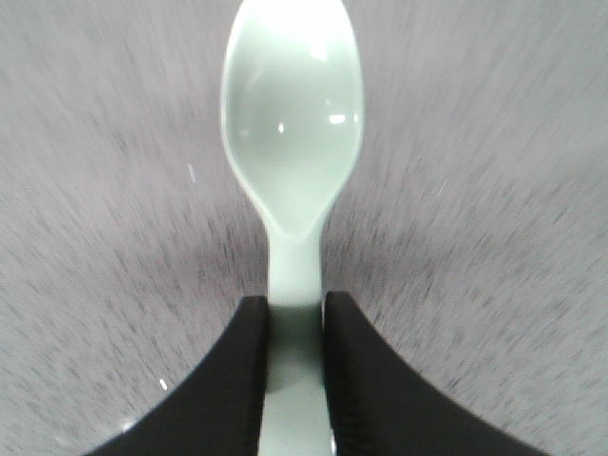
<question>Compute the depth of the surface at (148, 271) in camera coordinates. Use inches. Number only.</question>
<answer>10.8</answer>
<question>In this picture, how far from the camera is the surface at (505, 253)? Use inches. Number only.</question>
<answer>11.1</answer>
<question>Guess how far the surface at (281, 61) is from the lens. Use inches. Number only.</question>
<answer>5.3</answer>
